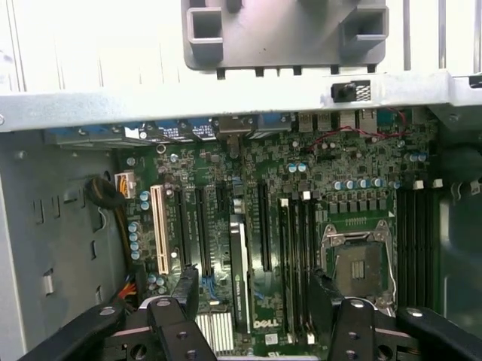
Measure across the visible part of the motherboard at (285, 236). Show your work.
Actual size ≈ 27.4 cm
Edges: (130, 246), (397, 230)
Size in pixels = sqrt((397 - 130)^2 + (246 - 230)^2) = 267 px
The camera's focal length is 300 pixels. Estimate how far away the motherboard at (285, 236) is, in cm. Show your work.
Distance = focal length * actual size / size in pixels = 300 * 27.4 / 267 = 30.8 cm
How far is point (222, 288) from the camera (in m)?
0.30
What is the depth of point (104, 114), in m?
0.14
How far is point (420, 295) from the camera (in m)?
0.32
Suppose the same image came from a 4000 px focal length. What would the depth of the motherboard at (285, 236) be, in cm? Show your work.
Distance = focal length * actual size / size in pixels = 4000 * 27.4 / 267 = 410.5 cm
